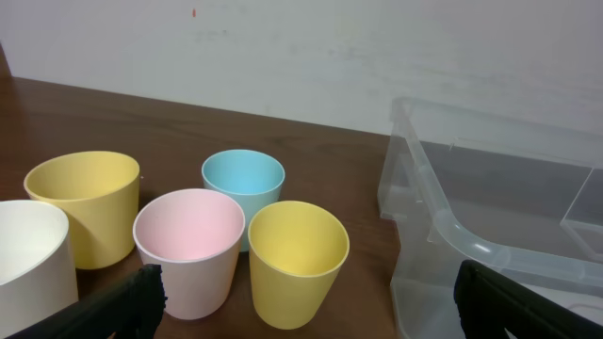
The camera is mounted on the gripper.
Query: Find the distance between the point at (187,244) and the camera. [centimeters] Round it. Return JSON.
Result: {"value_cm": 26}
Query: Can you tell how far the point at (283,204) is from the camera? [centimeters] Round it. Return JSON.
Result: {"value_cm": 25}
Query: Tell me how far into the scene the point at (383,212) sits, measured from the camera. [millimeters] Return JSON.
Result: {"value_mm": 392}
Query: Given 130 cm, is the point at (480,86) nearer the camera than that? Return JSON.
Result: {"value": true}
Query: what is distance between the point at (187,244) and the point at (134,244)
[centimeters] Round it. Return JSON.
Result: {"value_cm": 7}
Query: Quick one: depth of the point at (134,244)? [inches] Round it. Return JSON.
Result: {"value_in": 12}
